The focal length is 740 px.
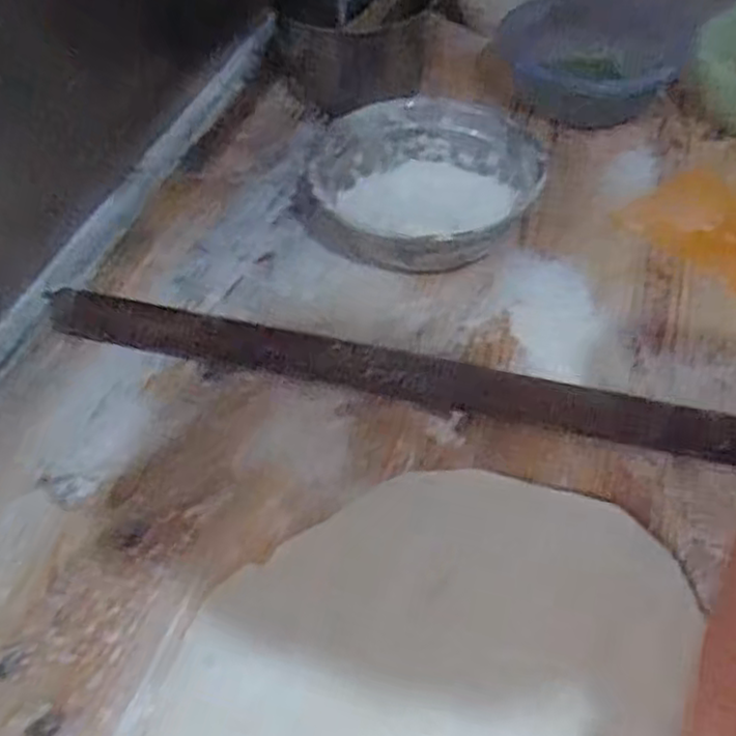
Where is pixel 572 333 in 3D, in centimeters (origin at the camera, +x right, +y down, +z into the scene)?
(16.5, -2.8, 59.2)

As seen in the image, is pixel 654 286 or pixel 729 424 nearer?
pixel 729 424

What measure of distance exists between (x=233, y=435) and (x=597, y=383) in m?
0.276

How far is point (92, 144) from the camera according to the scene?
74.0 cm

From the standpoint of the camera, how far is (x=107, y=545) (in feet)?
1.587

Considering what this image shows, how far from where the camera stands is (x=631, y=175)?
2.416 feet

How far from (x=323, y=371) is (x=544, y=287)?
8.31 inches

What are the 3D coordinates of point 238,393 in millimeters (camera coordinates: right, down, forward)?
(-95, 19, 558)

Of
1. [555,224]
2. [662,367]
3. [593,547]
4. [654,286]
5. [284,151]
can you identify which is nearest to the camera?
[593,547]

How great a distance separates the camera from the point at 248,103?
0.802 metres

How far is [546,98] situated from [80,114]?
1.479 feet

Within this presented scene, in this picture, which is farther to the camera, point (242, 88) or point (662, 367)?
point (242, 88)

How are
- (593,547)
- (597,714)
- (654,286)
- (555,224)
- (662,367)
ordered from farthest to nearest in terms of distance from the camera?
(555,224)
(654,286)
(662,367)
(593,547)
(597,714)

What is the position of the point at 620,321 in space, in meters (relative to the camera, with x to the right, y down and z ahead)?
(0.206, -0.037, 0.598)

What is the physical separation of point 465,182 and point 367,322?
7.48 inches

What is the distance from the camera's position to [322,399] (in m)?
0.547

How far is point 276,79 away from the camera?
0.818m

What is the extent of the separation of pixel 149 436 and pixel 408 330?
0.213 meters

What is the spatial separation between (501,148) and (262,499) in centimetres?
38.8

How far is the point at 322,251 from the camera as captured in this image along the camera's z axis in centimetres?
66.1

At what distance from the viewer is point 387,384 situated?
0.538 metres

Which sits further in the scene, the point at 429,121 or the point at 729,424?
the point at 429,121

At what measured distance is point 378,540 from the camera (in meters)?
0.472
